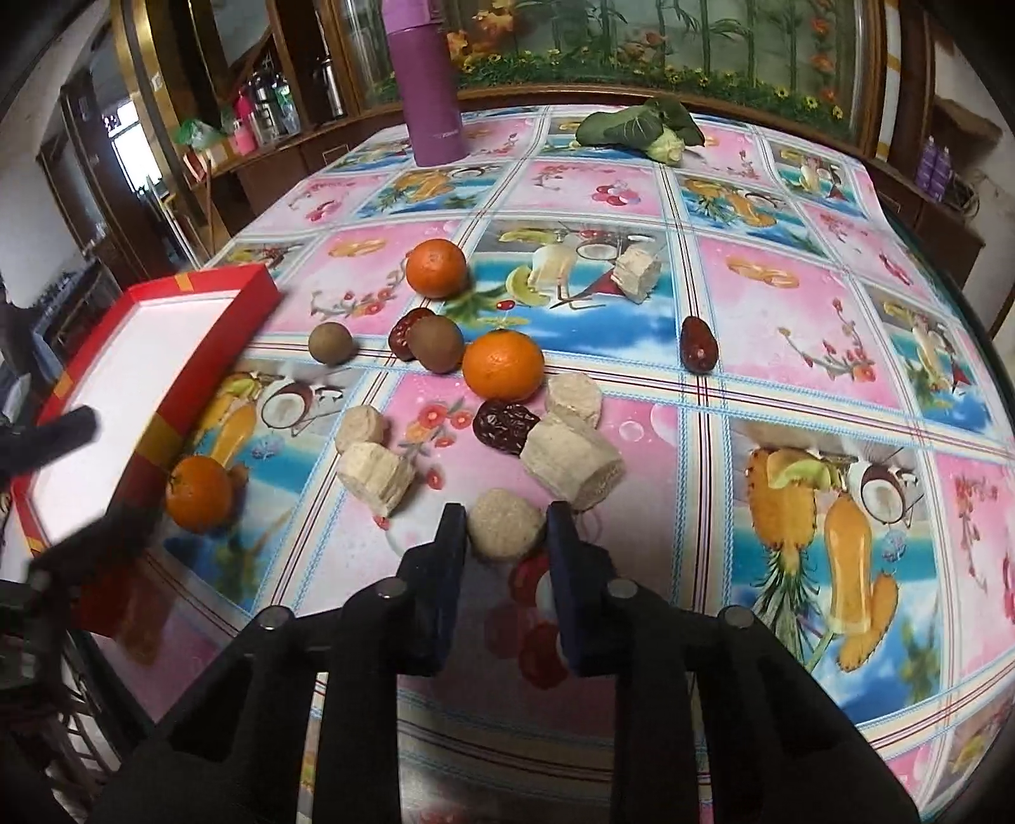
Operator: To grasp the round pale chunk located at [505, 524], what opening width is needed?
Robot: approx. 0.9 in
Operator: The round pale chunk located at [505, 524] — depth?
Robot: approx. 4.5 in
